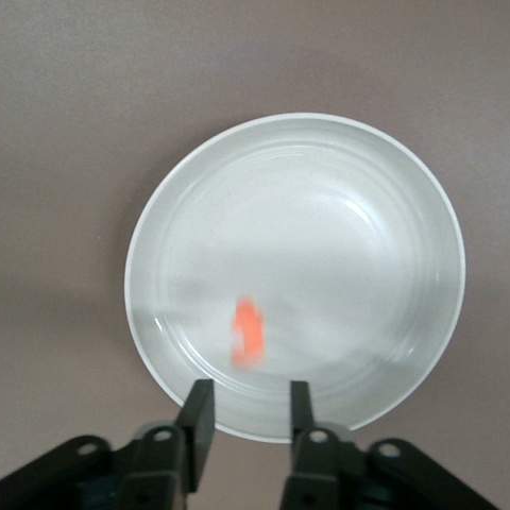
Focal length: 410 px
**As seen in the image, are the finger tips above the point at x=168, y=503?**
Yes.

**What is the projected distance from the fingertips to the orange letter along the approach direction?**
0.097 m.

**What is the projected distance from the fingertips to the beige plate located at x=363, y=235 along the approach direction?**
0.098 m.

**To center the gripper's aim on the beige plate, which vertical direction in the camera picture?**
Up.

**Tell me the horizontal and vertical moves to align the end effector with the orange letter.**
Left 0.009 m, then up 0.000 m.

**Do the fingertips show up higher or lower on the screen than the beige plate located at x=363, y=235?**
Lower.

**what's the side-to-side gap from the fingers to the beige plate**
Right 0.063 m.

